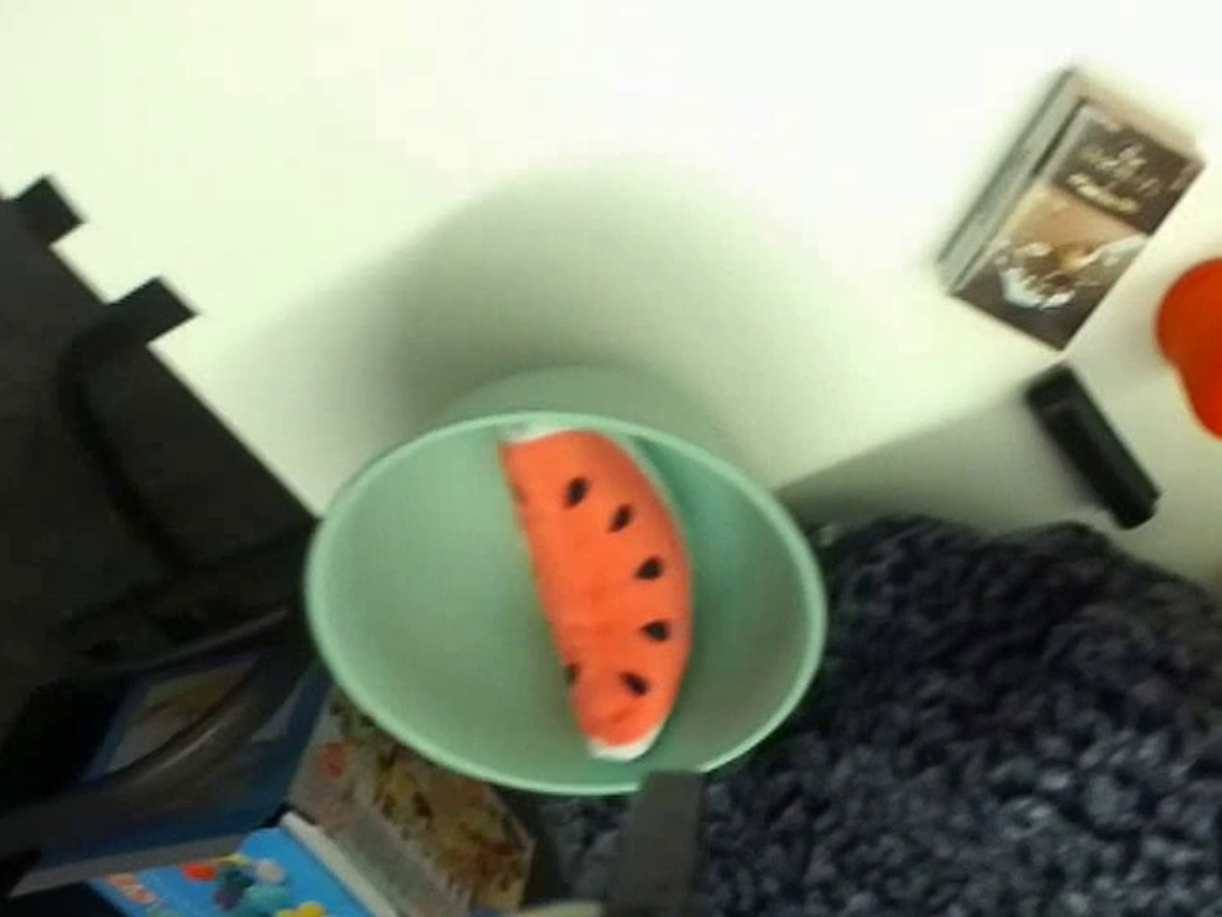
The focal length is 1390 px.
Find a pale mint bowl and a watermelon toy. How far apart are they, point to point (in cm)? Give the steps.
Pale mint bowl: pixel (410, 614), depth: about 49.1 cm
Watermelon toy: pixel (608, 593), depth: about 48.4 cm
Difference across the image: about 7.1 cm
Depth difference = 49.1 - 48.4 = 0.7 cm
Total distance = sqrt(difference across the image^2 + depth difference^2) = sqrt(7.1^2 + 0.7^2) = 7.1 cm
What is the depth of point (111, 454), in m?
1.440
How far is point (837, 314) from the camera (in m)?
0.478
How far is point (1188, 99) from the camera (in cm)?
43.1
